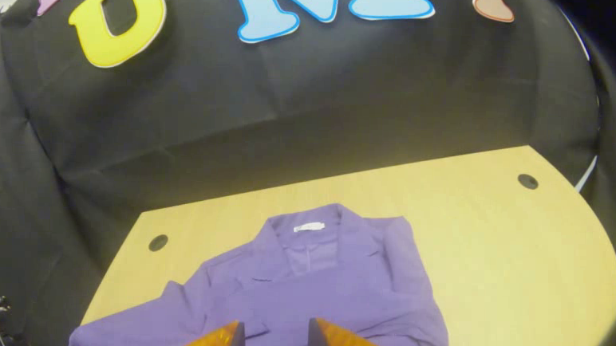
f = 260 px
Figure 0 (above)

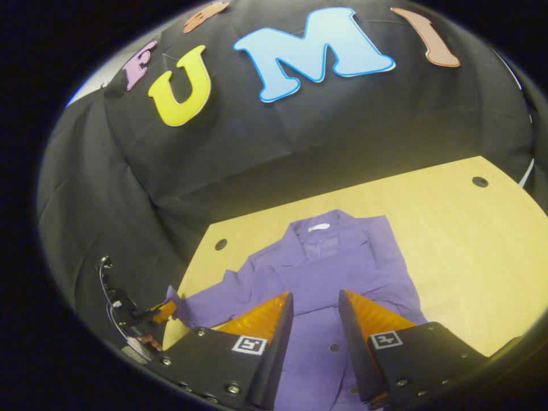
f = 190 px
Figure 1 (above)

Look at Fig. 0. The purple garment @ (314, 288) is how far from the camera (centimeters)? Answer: 32.8 cm.
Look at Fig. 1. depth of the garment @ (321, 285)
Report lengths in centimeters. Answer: 30.8 cm.
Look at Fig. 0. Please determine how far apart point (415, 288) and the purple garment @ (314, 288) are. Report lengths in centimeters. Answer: 14.3 cm.
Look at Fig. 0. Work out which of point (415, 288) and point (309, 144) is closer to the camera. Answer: Point (415, 288).
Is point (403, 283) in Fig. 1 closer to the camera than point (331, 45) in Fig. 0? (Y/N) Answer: Y.
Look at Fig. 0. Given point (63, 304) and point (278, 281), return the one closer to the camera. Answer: Point (278, 281).
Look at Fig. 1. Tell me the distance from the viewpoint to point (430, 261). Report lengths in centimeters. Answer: 23.3 cm.
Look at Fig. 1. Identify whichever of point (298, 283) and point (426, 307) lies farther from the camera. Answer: Point (298, 283).
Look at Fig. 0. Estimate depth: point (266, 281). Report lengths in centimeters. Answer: 35.5 cm.
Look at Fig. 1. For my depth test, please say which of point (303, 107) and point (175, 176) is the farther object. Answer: Point (175, 176).
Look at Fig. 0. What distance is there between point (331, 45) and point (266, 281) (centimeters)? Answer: 47.3 cm.
